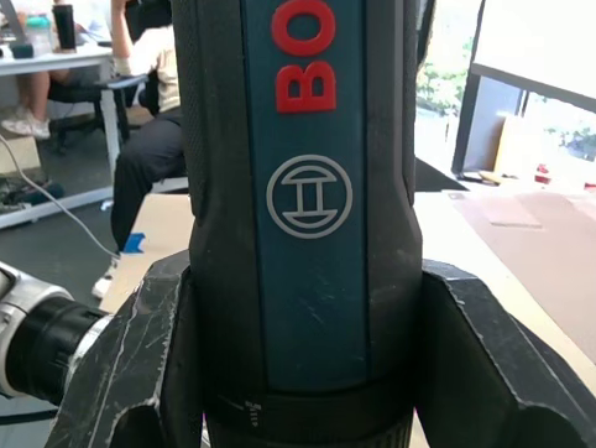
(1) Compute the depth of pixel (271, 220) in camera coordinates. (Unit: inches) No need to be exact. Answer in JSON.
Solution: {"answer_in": 3}
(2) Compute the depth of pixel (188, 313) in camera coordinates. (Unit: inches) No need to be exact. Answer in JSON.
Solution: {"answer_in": 3}
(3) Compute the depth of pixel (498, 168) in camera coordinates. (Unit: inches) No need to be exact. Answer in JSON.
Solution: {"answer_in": 60}
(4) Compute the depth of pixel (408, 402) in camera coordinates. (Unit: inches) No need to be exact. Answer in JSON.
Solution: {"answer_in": 3}
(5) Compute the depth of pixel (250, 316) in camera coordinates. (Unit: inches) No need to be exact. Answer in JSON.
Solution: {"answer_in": 3}
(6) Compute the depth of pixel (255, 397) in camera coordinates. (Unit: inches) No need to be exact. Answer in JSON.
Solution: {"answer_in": 3}
